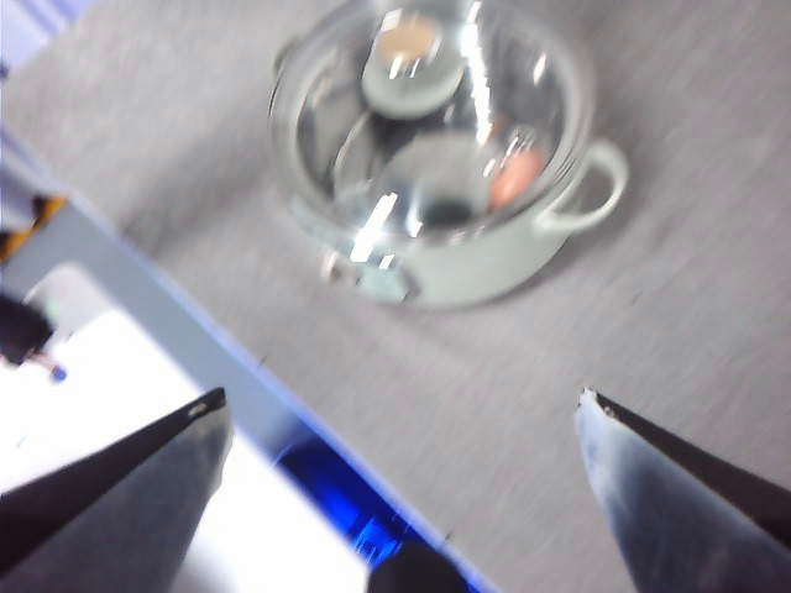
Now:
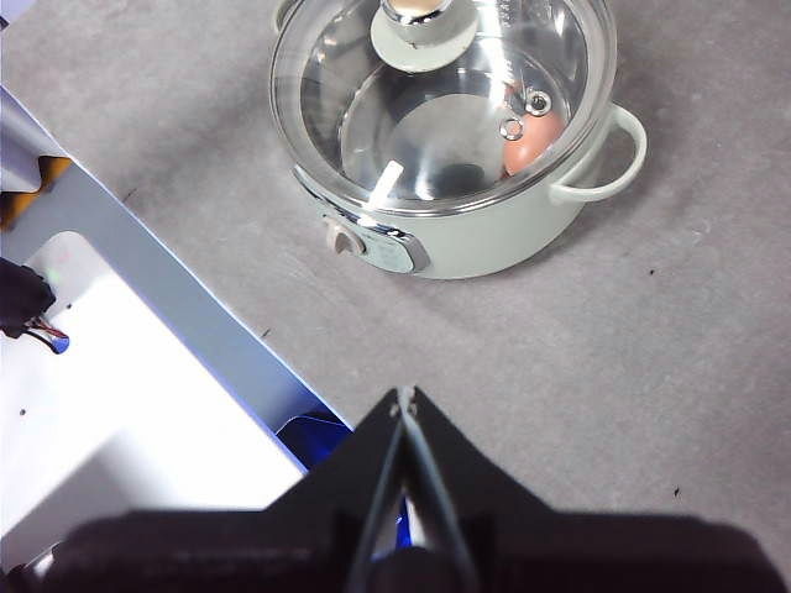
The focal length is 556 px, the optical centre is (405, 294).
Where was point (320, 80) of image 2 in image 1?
[315, 122]
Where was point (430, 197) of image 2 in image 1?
[421, 229]
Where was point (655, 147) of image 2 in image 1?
[633, 183]
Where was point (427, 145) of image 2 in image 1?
[416, 182]
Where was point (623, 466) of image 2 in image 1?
hidden
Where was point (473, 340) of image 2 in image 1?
[465, 367]
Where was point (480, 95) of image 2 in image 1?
[466, 137]
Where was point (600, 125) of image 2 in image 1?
[579, 160]
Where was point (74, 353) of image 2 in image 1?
[70, 388]
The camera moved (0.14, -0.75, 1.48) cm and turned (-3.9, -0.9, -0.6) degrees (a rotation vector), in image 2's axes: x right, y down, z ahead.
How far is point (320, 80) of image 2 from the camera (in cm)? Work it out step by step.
Match in image 1: (315, 122)
Lens distortion: small
Without the rotation = (315, 122) rotated by (3.9, 0.9, 0.6) degrees = (324, 79)
Disparity in x = 324 - 320 = 4 px, too small to triangulate
Depth: about 45.7 cm
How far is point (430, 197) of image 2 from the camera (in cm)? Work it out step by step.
Match in image 1: (421, 229)
Lens distortion: small
Without the rotation = (421, 229) rotated by (3.9, 0.9, 0.6) degrees = (431, 190)
Disparity in y = 190 - 197 = -7 px, too small to triangulate
Depth: about 48.6 cm
